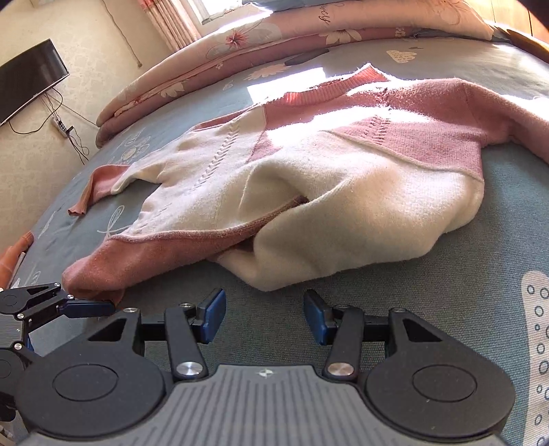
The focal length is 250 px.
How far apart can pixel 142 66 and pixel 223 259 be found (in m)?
2.841

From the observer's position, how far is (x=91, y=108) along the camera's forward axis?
62.16 inches

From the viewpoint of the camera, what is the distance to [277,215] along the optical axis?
158 millimetres

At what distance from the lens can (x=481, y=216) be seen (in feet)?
0.473

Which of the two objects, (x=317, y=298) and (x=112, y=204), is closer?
(x=317, y=298)

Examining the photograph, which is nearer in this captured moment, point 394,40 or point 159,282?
point 159,282

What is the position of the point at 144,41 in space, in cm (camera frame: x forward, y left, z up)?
(187.4, 126.5, 203.7)

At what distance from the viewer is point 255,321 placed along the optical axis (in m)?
0.171

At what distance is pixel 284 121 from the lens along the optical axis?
349 millimetres

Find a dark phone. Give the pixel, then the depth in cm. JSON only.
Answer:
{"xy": [305, 56], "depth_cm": 64.9}

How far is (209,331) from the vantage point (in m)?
0.098

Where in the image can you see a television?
[27, 79]

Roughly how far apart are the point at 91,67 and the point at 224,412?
2607mm

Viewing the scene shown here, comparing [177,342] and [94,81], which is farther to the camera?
[94,81]

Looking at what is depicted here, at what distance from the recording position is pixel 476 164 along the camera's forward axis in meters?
0.151

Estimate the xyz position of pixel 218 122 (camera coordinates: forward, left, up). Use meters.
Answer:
(0.453, 0.091, 0.218)

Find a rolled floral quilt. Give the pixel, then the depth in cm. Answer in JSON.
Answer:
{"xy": [240, 44], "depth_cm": 73.4}

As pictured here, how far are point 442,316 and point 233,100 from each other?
23.47 inches

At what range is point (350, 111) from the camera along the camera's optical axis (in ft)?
0.960

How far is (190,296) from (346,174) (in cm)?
15.7
